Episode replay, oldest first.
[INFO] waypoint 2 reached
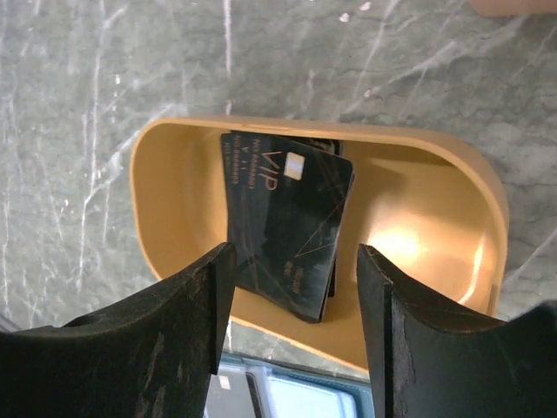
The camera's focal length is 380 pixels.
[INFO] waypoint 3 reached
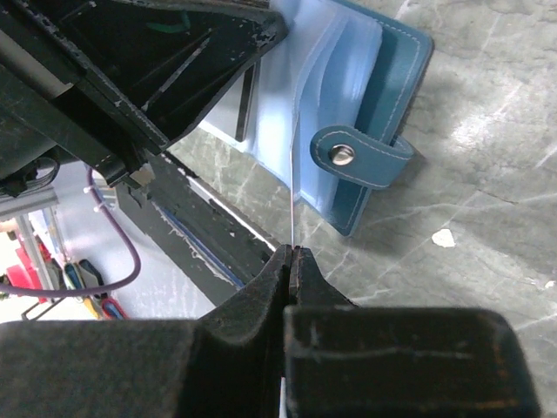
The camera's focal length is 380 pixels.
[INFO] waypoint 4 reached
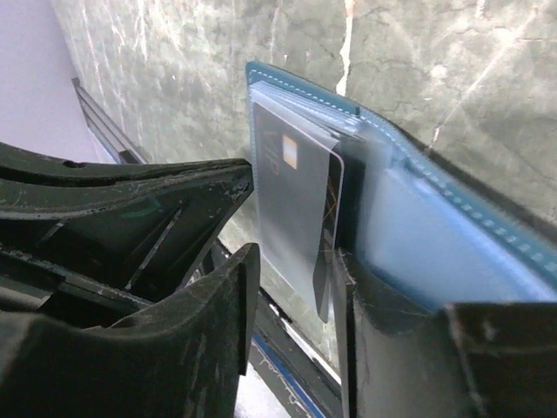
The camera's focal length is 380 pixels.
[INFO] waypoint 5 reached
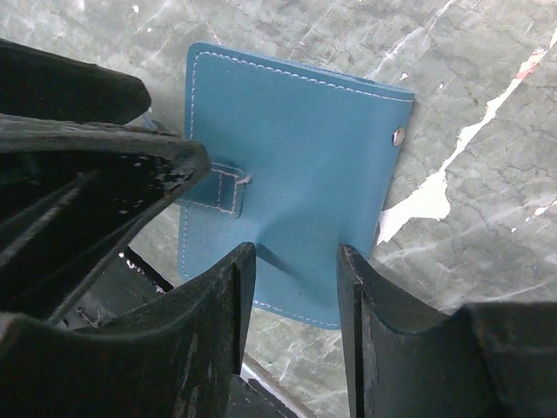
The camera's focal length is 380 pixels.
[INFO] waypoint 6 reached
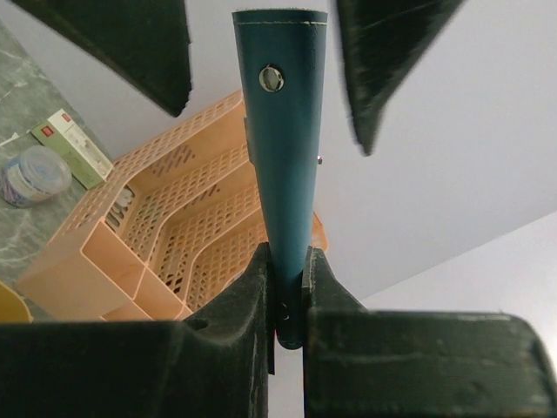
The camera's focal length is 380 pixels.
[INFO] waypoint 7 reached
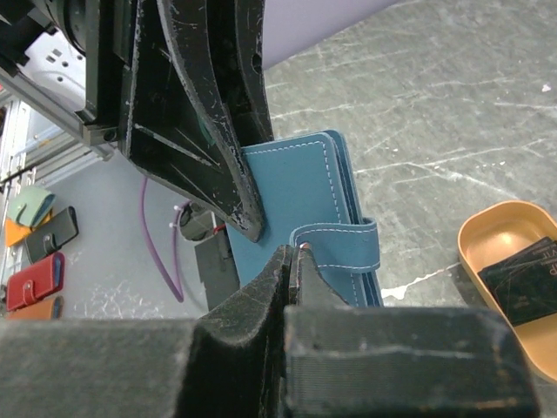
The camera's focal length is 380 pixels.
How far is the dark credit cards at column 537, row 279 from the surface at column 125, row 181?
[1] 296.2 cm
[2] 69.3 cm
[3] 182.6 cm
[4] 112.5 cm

2

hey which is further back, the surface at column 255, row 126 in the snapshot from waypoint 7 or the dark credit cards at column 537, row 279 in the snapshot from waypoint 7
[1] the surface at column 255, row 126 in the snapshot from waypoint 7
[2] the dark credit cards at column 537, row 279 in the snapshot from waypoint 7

2

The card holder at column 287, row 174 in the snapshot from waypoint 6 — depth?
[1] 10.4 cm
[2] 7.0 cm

1

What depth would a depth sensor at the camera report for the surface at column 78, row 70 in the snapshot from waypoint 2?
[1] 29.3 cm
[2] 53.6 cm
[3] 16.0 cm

1

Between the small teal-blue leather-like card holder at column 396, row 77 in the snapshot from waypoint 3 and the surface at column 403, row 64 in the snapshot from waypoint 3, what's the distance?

0.6 cm

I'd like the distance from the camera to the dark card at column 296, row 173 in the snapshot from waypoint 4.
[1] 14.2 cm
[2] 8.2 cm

1

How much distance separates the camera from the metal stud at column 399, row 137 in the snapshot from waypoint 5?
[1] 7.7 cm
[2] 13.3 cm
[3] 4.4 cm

2

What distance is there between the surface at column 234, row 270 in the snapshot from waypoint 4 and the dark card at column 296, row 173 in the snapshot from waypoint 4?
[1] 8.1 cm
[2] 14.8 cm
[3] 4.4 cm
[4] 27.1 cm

3

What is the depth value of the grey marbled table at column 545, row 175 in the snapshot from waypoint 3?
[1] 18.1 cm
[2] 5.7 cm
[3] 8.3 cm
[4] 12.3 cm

4

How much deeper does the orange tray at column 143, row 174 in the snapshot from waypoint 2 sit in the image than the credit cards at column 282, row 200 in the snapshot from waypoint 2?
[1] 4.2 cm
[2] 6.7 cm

1

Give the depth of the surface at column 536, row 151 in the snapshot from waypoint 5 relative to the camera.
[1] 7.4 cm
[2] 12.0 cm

2

